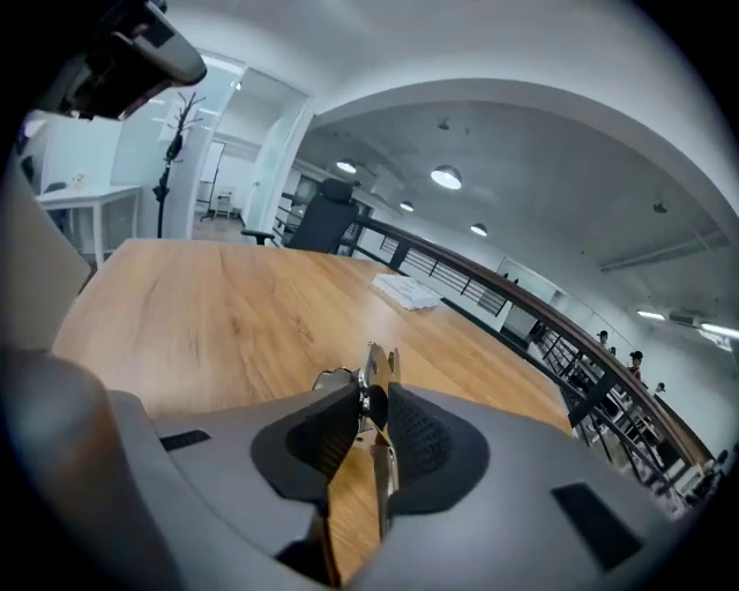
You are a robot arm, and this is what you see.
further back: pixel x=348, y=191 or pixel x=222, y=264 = pixel x=348, y=191
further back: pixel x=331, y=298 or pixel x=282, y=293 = pixel x=331, y=298
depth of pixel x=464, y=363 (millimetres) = 367
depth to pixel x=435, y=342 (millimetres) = 401
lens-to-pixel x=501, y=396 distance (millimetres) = 303
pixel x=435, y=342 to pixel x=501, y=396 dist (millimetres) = 196
